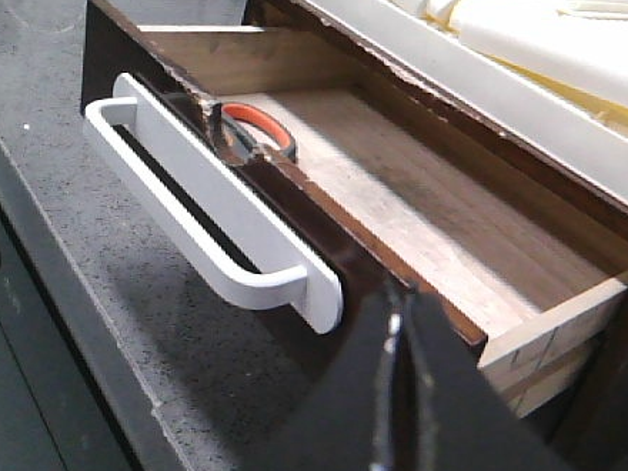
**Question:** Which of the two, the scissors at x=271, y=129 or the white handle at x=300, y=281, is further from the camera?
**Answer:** The scissors is farther.

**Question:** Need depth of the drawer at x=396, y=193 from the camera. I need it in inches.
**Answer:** 17.6 in or so.

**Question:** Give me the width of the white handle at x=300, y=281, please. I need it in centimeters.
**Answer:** About 4.0 cm, judging by the image.

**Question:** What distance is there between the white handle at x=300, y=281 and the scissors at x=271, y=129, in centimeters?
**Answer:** My estimate is 20.0 cm.

